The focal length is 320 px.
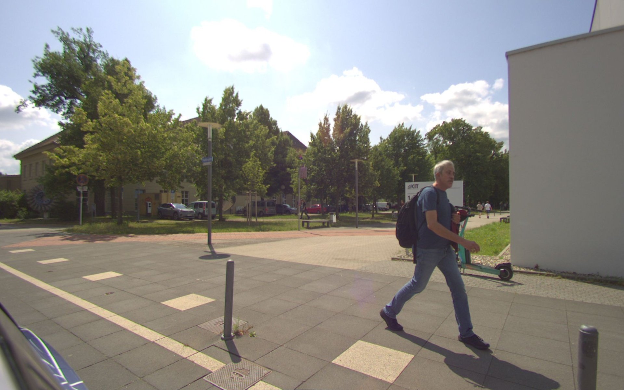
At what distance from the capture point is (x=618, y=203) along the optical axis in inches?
226

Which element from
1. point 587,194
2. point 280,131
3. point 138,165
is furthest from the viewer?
point 280,131

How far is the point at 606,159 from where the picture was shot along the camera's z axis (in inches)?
231

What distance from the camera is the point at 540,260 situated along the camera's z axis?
640cm

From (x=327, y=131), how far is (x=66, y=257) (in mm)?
19627

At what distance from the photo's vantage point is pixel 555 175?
6.30 meters

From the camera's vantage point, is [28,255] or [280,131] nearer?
[28,255]

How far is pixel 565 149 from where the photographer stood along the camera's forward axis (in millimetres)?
6206

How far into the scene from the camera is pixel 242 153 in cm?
2231

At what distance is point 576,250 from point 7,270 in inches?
458

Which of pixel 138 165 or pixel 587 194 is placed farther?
pixel 138 165

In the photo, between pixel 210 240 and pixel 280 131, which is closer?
pixel 210 240

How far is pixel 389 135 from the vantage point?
123 feet

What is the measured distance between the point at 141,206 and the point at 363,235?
3236 cm

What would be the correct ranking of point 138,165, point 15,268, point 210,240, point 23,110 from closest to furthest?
point 15,268 < point 210,240 < point 138,165 < point 23,110

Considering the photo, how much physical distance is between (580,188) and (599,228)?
77cm

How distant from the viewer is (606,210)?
5845 millimetres

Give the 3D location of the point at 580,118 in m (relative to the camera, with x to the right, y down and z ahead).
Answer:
(5.12, -1.37, 6.07)

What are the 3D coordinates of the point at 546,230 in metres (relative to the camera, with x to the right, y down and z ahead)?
(4.69, 0.70, 6.35)

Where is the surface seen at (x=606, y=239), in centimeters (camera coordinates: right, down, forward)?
(539, 79, 583)

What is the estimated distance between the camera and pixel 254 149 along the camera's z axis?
2301 centimetres

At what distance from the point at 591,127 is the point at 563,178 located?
994 millimetres

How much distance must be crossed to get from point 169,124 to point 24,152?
35.5 m
